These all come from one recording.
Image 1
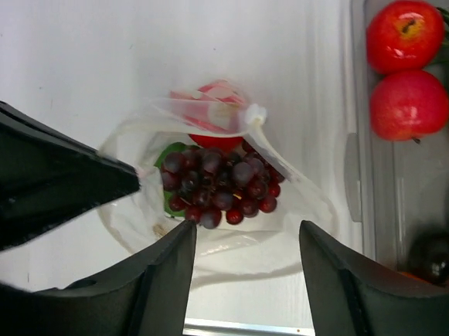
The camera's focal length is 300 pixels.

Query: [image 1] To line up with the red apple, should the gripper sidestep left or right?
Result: Right.
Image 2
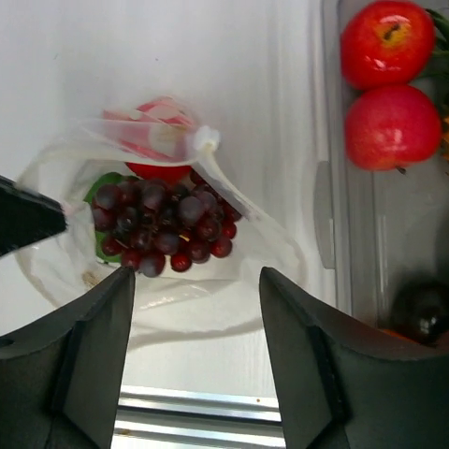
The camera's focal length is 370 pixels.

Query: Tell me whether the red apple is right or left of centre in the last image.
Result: Right.
